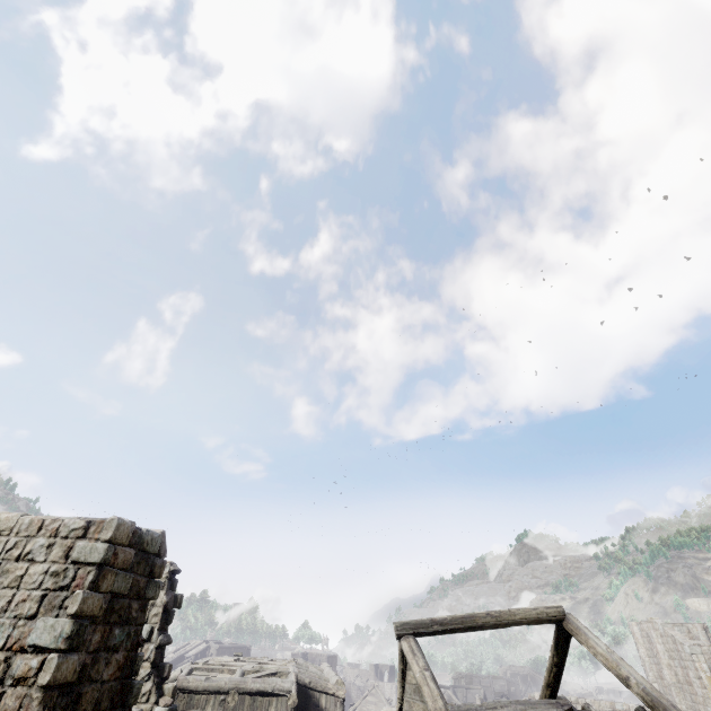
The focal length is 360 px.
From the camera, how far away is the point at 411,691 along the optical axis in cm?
991

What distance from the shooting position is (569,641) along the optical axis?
10.7 meters

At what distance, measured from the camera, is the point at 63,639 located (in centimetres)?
576

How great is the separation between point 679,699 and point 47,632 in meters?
43.1

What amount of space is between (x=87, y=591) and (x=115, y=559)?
0.65m

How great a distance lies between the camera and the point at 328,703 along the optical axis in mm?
15665

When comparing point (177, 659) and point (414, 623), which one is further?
point (177, 659)

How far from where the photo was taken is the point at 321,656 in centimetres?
6387

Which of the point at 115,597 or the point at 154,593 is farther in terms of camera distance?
the point at 154,593

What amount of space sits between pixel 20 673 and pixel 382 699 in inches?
1985

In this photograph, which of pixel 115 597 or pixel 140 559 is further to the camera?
pixel 140 559

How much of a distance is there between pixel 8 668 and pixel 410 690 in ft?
30.8

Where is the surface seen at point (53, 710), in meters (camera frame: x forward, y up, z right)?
(5.55, -5.52, -4.68)

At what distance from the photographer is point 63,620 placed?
234 inches

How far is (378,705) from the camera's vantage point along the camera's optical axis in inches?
1623

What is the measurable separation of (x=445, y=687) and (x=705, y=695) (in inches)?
1390

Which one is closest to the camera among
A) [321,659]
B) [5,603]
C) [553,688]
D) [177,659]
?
[5,603]

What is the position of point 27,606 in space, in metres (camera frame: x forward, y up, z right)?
(6.15, -4.32, -5.63)

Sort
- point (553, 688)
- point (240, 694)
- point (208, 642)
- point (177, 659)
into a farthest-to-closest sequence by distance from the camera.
point (208, 642) → point (177, 659) → point (240, 694) → point (553, 688)

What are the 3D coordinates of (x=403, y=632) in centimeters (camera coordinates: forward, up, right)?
(1039, -804, 139)

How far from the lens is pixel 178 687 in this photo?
44.5 ft

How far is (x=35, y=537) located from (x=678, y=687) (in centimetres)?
4388

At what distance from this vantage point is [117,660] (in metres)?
6.82
